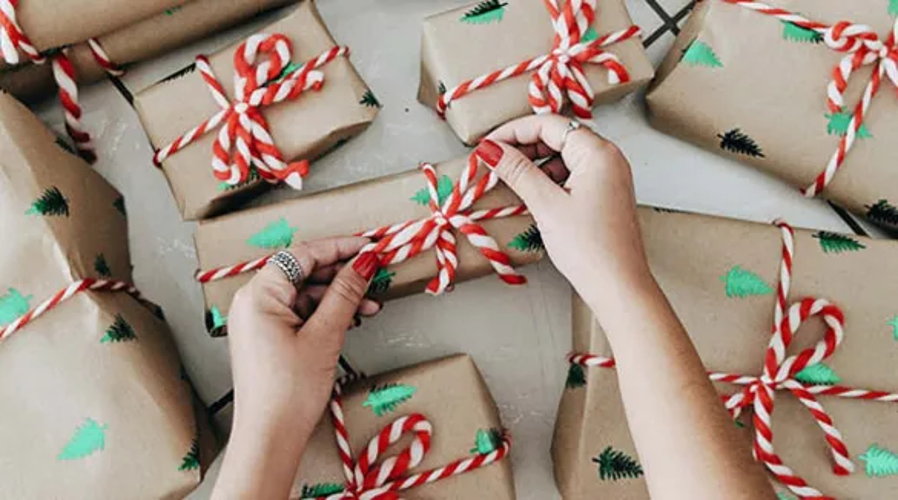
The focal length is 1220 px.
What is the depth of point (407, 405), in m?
0.764
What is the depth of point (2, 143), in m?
0.747
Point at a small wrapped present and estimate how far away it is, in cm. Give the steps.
Position in the image: (392, 226)
Edge pixels: (198, 250), (530, 220)
Apparent size = sqrt((530 - 198)^2 + (250 - 220)^2) = 333 px
Real size: about 21.0 cm
Distance = focal length * real size / apparent size = 1220 * 21.0 / 333 = 76.9 cm
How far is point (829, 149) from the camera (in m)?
0.798
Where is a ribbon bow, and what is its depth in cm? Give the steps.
Position in the image: (247, 108)
Edge pixels: (220, 180), (289, 40)
Apparent size = sqrt((289 - 220)^2 + (180 - 40)^2) = 156 px
Real size: about 10.0 cm
Distance = focal length * real size / apparent size = 1220 * 10.0 / 156 = 78.2 cm
